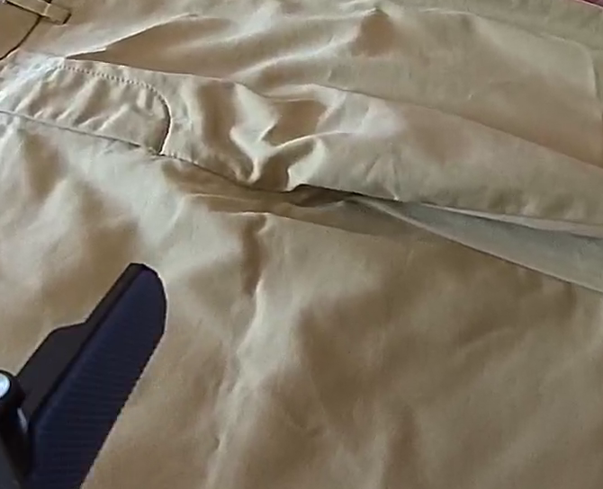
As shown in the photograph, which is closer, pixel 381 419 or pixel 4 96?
pixel 381 419

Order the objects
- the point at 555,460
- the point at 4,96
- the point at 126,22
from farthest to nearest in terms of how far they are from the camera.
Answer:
the point at 126,22 → the point at 4,96 → the point at 555,460

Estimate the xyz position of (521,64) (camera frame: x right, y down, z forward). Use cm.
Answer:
(11.7, -9.4, 26.7)

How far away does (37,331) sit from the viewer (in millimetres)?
172

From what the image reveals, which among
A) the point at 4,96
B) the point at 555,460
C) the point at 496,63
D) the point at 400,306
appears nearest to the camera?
the point at 555,460

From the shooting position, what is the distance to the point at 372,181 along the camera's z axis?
7.59 inches

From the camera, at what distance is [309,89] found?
0.801 ft

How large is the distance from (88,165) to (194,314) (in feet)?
0.267

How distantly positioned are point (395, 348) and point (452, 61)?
0.567ft

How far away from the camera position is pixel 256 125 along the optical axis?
213mm

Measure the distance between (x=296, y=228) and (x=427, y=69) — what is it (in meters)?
0.134

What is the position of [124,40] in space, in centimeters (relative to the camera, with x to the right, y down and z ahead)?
(-9.8, -10.3, 27.2)

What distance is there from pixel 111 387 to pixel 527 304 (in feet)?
0.466

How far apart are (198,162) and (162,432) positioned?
4.00 inches

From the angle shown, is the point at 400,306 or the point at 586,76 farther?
the point at 586,76

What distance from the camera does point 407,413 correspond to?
0.528 ft

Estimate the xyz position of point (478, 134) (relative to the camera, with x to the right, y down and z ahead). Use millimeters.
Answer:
(68, -41, 201)

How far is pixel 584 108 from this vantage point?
24.7cm

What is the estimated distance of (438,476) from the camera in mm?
148

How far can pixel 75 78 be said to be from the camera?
0.775 ft

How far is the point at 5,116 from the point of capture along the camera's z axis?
230mm

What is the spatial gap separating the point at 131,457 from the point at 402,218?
0.408 feet

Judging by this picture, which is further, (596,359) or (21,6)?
(21,6)
